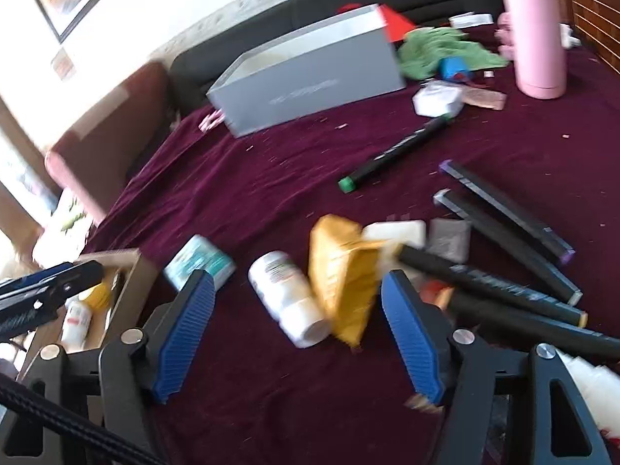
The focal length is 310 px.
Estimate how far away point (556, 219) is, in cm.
17.2
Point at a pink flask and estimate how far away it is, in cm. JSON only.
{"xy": [535, 36], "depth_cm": 21.5}
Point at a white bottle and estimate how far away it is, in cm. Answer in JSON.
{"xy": [287, 297], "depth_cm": 20.8}
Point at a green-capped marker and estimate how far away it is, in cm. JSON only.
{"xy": [393, 153], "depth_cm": 29.3}
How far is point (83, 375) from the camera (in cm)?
5.4
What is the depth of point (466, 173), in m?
0.232
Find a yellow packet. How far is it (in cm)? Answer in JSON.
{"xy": [344, 279], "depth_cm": 17.5}
